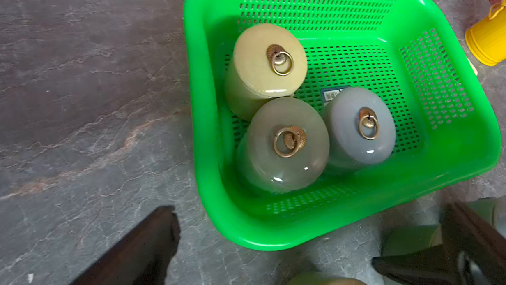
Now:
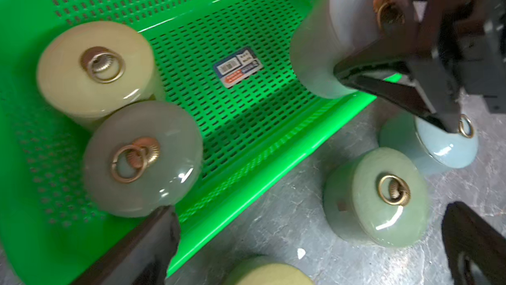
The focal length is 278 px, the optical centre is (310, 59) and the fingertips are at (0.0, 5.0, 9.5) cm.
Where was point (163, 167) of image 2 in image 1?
[305, 156]
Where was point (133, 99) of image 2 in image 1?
[288, 93]
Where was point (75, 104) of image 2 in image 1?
[254, 81]
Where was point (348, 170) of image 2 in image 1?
[409, 232]
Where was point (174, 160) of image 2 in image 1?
[312, 154]
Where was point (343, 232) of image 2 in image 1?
out of view
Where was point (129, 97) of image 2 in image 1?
[286, 91]
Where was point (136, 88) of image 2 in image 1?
[292, 86]
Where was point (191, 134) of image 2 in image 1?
[325, 139]
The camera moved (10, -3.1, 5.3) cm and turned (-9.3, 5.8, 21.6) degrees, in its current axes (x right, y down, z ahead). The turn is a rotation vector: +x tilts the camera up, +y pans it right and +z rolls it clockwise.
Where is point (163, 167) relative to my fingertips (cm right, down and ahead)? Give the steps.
Same point in image 1: (305, 156)
Lens distortion: small
With the camera's turn undone = (305, 156) rotated by (9.3, -5.8, -21.6) degrees = (305, 109)
Disparity in x = 305 - 163 = 142 px
Pixels from centre = 305 - 310 = -5 px
Depth = (focal length * move right - pixels from centre * move ahead) / disparity = (278 * 10 - (-5) * 5.3) / 142 = (2780 - (-26.5)) / 142 = 2806.5 / 142 = 19.8 cm
Right of the camera ~ -10.5 cm
Down from the camera ~ 7.2 cm
Offset = (right, down, depth) - fingertips = (-10.5, 7.2, 19.8) - (0.0, 5.0, 9.5) = (-10.5, 2.2, 10.3) cm
Would closing now pinch that exact spot? no
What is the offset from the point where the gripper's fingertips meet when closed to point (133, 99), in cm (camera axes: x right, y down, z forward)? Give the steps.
Same point in image 1: (288, 93)
Lens distortion: small
With the camera's turn undone = (288, 93) rotated by (9.3, -5.8, -21.6) degrees = (266, 60)
Disparity in x = 266 - 133 = 133 px
Pixels from centre = 266 - 310 = -44 px
Depth = (focal length * move right - pixels from centre * move ahead) / disparity = (278 * 10 - (-44) * 5.3) / 133 = (2780 - (-233.2)) / 133 = 3013.2 / 133 = 22.7 cm
Right of the camera ~ -14.6 cm
Down from the camera ~ 3.0 cm
Offset = (right, down, depth) - fingertips = (-14.6, 3.0, 22.7) - (0.0, 5.0, 9.5) = (-14.6, -2.0, 13.2) cm
Would closing now pinch that exact spot? no
